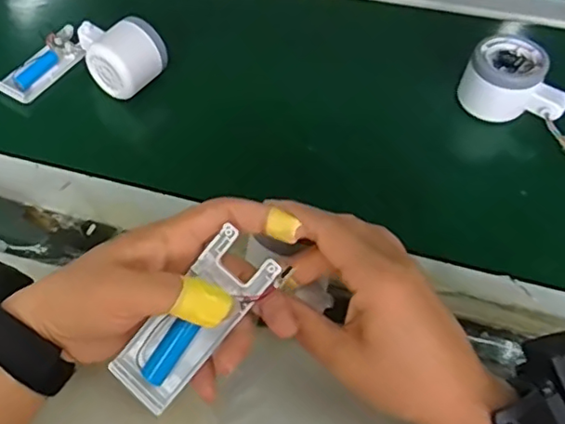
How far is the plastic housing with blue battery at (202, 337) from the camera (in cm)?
32.2
